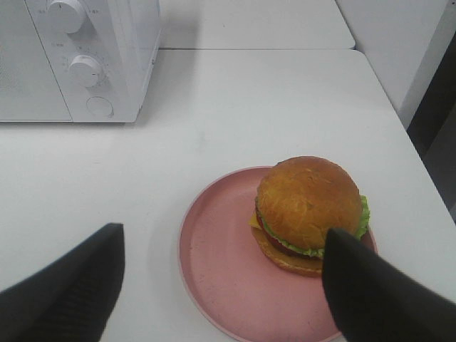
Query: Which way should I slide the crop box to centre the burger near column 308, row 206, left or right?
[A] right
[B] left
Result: [A]
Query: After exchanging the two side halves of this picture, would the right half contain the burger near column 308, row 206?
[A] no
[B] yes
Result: [A]
